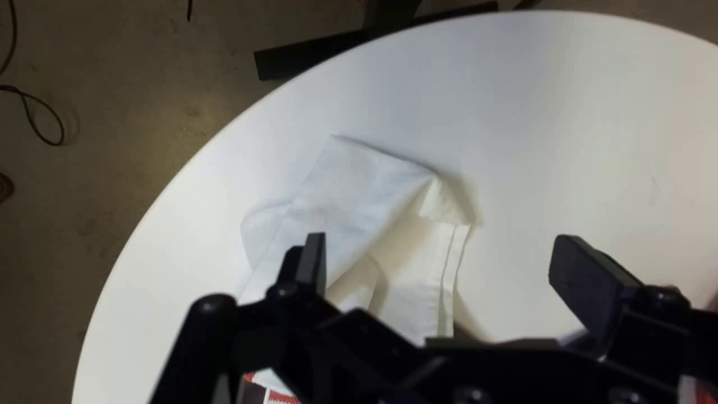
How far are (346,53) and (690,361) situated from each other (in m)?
0.329

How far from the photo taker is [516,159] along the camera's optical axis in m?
0.388

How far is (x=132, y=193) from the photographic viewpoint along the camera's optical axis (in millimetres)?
1149

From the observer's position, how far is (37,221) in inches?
45.32

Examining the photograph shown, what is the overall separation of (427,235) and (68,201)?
1154 millimetres

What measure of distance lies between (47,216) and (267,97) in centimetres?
111.1

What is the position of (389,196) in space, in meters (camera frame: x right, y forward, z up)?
(0.029, 0.386, 0.006)

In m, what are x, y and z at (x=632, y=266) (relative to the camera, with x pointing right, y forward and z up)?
(0.267, 0.401, -0.063)

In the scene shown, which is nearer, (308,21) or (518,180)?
(518,180)

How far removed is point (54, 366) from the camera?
1.200 meters

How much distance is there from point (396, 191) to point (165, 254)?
0.740 feet

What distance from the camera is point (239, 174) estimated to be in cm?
38.1

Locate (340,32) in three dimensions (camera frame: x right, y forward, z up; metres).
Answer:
(-0.049, 1.122, 0.462)

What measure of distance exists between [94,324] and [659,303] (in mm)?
445

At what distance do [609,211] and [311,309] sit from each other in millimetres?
383

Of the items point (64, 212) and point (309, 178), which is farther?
point (64, 212)

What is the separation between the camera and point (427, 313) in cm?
40.0

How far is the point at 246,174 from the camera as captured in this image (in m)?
0.381

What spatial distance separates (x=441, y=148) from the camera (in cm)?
38.4

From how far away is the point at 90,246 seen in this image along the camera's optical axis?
3.819 ft

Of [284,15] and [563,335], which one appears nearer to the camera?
[563,335]
